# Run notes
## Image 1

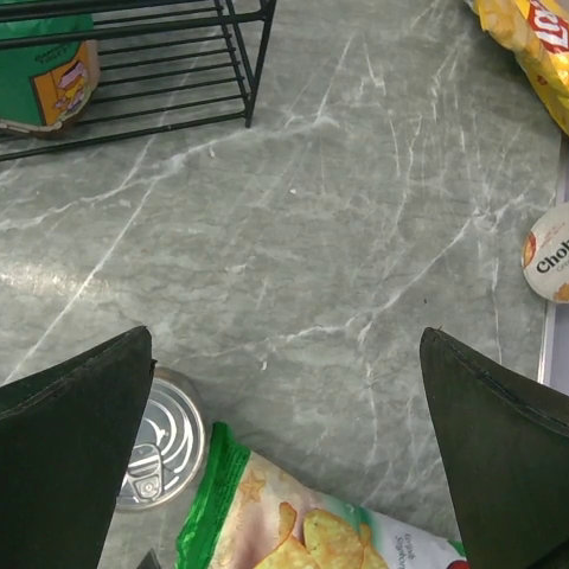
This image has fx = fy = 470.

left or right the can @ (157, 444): Left.
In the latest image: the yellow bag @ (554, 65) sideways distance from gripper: 8.8 in right.
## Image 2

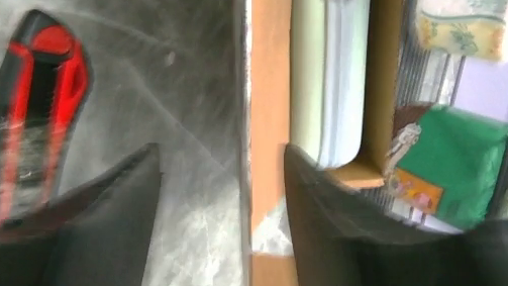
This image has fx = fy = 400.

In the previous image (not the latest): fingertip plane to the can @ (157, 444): 0.6 in.
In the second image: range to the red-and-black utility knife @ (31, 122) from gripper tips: 3.7 in.
